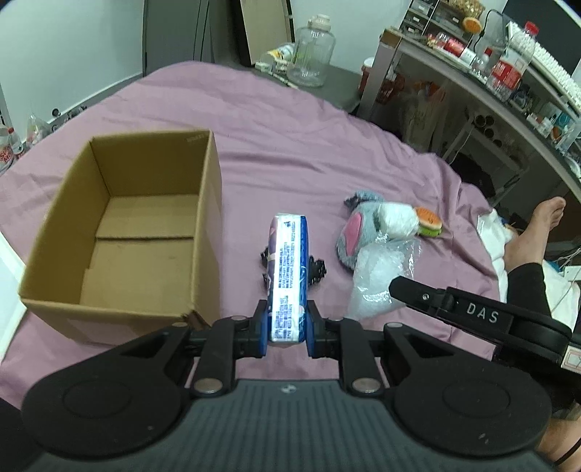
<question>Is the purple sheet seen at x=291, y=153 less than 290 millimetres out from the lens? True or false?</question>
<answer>False</answer>
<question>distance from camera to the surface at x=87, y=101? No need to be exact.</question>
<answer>The depth of the surface at x=87, y=101 is 1026 millimetres.</answer>
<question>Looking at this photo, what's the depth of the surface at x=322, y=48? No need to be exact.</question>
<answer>As far as I can tell, the surface at x=322, y=48 is 602 millimetres from the camera.</answer>
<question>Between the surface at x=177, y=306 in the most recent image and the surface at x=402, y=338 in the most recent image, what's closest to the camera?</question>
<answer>In the depth comparison of the surface at x=177, y=306 in the most recent image and the surface at x=402, y=338 in the most recent image, the closer one is the surface at x=402, y=338 in the most recent image.</answer>
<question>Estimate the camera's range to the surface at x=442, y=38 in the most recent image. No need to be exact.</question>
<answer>From the lens, the surface at x=442, y=38 in the most recent image is about 484 millimetres away.</answer>
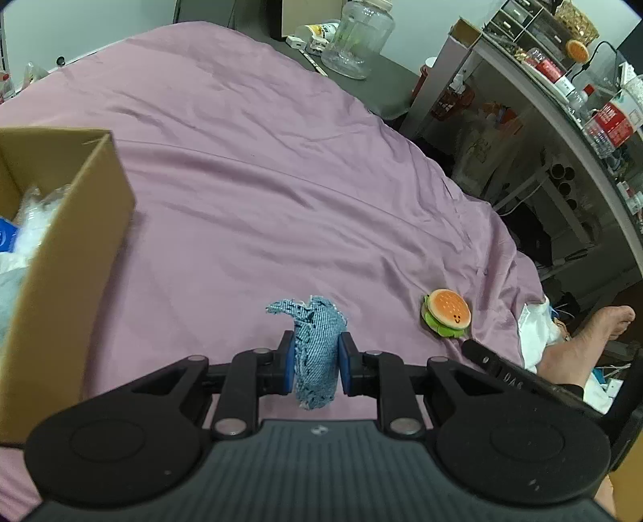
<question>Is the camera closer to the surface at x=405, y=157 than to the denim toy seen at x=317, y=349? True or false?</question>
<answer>False</answer>
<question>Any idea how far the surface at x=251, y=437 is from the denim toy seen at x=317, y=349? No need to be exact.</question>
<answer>The surface at x=251, y=437 and the denim toy seen at x=317, y=349 sit about 82 millimetres from each other.</answer>
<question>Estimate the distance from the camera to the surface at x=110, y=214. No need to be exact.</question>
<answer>The camera is separated from the surface at x=110, y=214 by 168 millimetres.</answer>
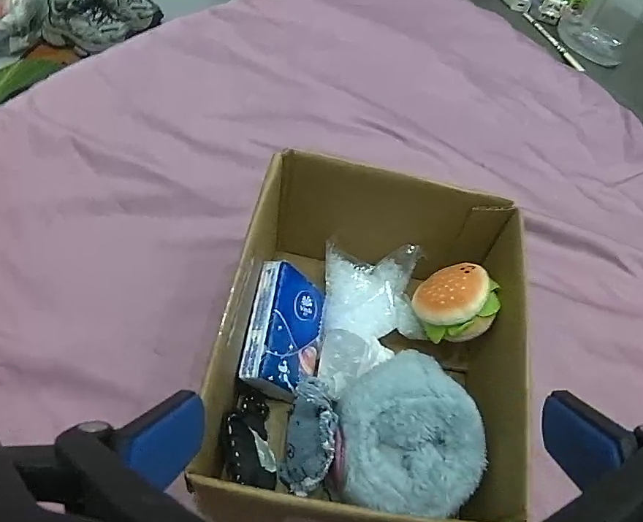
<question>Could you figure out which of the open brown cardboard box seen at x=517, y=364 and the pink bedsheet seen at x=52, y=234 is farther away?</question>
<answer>Out of the open brown cardboard box seen at x=517, y=364 and the pink bedsheet seen at x=52, y=234, the one further from the camera is the pink bedsheet.</answer>
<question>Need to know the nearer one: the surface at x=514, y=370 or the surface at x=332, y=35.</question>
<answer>Of the surface at x=514, y=370 and the surface at x=332, y=35, nearest the camera position is the surface at x=514, y=370.</answer>
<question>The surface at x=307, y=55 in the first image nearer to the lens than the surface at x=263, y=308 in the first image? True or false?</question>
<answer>False</answer>
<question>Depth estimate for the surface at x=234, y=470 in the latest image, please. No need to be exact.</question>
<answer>The surface at x=234, y=470 in the latest image is at a depth of 248 millimetres.</answer>
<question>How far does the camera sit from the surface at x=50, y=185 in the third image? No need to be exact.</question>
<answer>The surface at x=50, y=185 in the third image appears at a camera distance of 388 millimetres.</answer>
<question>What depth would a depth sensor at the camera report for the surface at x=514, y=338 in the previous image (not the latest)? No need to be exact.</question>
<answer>Along the camera's viewing axis, the surface at x=514, y=338 in the previous image (not the latest) is 334 millimetres out.</answer>
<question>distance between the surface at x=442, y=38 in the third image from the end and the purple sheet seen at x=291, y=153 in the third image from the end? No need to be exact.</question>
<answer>The straight-line distance between the surface at x=442, y=38 in the third image from the end and the purple sheet seen at x=291, y=153 in the third image from the end is 588 millimetres.</answer>
